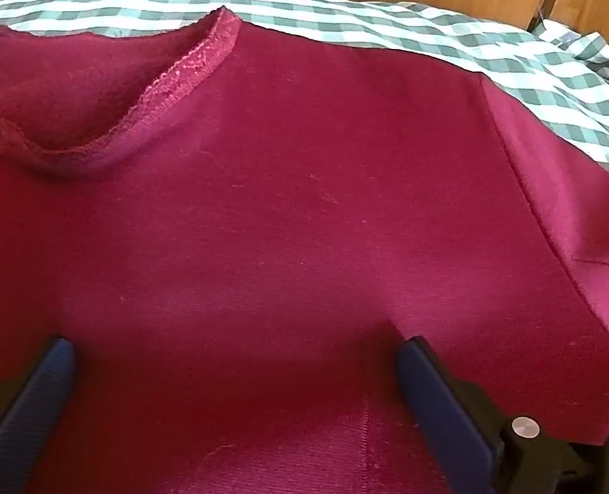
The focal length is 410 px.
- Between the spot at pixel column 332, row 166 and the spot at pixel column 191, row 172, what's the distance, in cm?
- 4.5 cm
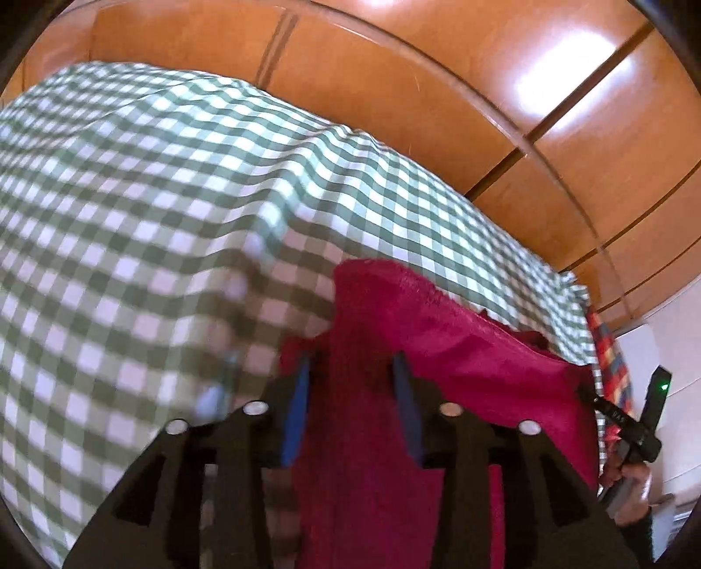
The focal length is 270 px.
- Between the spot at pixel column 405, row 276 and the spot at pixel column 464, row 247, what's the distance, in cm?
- 16.7 cm
